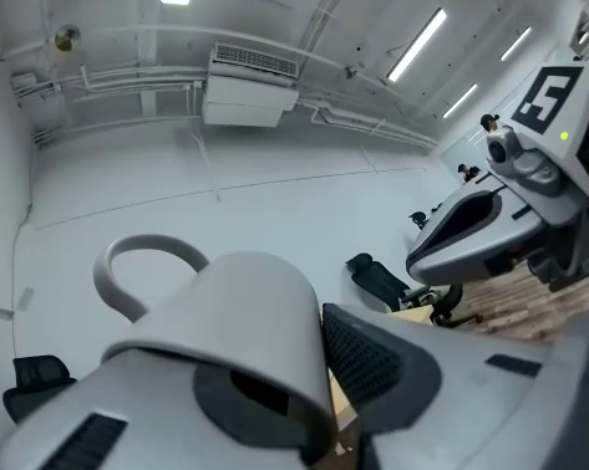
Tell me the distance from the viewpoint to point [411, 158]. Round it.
Somewhere near 389 centimetres.
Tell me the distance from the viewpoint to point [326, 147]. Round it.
Somewhere near 258 centimetres.
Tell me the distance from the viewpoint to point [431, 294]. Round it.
Somewhere near 112 centimetres.
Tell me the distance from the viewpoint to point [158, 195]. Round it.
Somewhere near 137 centimetres.
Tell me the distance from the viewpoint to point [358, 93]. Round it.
Somewhere near 297 centimetres.
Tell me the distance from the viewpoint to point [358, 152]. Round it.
Somewhere near 288 centimetres.
